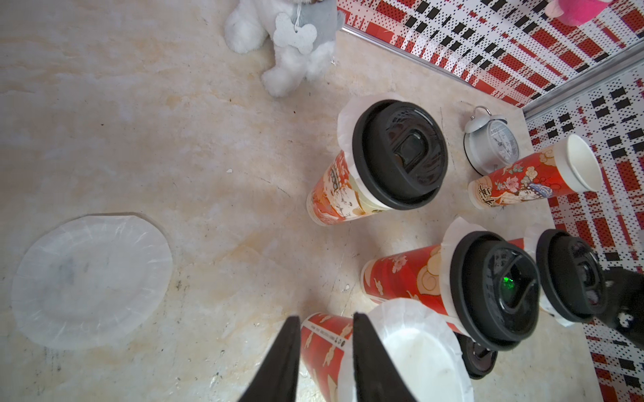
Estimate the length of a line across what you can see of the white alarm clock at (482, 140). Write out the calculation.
Actual size: about 11.1 cm
Edges: (464, 148), (509, 129)
Apparent size = sqrt((509 - 464)^2 + (148 - 129)^2) = 49 px
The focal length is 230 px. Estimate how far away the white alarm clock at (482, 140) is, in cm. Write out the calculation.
Distance = focal length * actual size / apparent size = 230 * 11.1 / 49 = 52.1 cm
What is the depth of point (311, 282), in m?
0.306
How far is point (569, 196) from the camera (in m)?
0.634
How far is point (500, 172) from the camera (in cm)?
43.2
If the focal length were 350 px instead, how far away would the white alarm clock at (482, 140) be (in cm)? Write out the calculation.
Distance = focal length * actual size / apparent size = 350 * 11.1 / 49 = 79.3 cm
